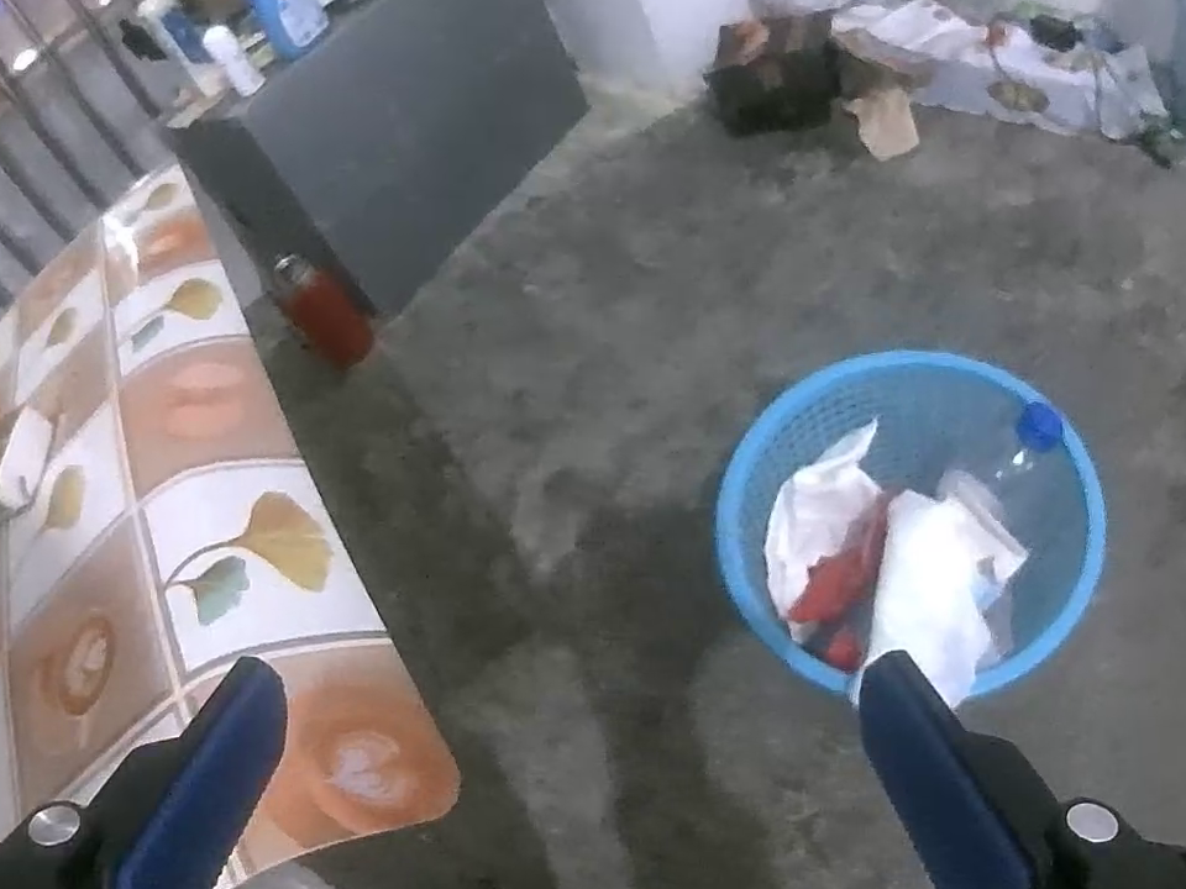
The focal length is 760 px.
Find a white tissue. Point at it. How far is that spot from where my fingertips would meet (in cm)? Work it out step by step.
Where the fingertips would meet: pixel (584, 672), depth ≈ 12.9 cm
White tissue: pixel (825, 494), depth ≈ 50.4 cm
Ahead = object depth − fingertip depth = 50.4 − 12.9 = 37.5 cm
Right of the fingertips ≈ 16.9 cm
Down from the fingertips ≈ -1.5 cm
Straight-line distance = √(ahead² + right² + down²) = √(37.5² + 16.9² + (-1.5)²) = 41.2 cm
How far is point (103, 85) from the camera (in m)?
1.685
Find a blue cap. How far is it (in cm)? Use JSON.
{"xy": [1038, 427], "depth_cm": 40.3}
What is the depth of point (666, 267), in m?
0.932
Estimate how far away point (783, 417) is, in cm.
49.7
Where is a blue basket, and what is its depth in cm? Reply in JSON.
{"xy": [928, 400], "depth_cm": 49.2}
